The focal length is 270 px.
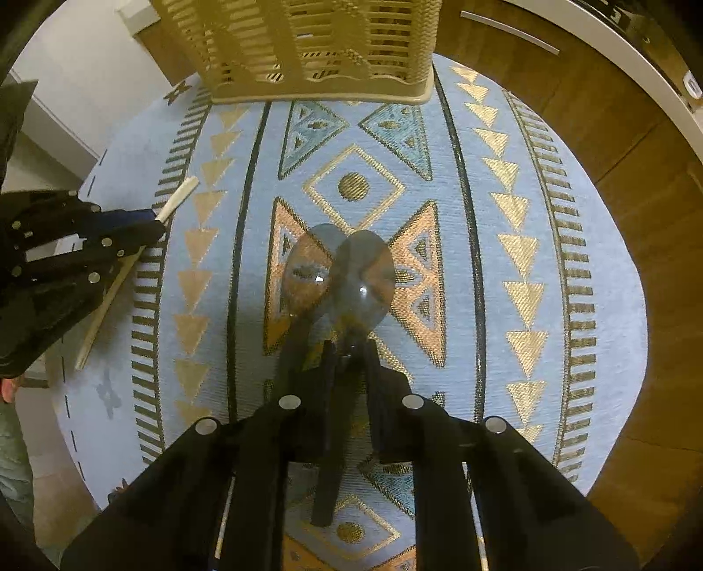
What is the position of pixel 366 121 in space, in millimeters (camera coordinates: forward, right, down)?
(156, 11, -110)

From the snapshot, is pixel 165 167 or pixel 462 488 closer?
pixel 462 488

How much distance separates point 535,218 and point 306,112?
0.555 feet

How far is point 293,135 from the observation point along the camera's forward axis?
0.16 meters

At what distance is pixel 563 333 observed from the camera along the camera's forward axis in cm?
12.1

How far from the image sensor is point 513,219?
0.14m

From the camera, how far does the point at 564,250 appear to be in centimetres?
12.9

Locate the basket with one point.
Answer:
(308, 48)

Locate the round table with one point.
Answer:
[615,308]

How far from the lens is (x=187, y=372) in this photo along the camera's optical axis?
0.14 m

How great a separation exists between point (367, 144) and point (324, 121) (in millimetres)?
37

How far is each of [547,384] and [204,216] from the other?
0.765ft

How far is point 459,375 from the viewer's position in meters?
0.12

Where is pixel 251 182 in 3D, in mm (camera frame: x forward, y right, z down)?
(155, -63, -66)

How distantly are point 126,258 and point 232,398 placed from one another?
0.436ft

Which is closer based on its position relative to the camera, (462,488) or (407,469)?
(462,488)

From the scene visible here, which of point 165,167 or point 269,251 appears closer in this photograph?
point 269,251

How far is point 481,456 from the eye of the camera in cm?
6.1

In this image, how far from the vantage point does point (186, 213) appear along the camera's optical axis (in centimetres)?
15.6
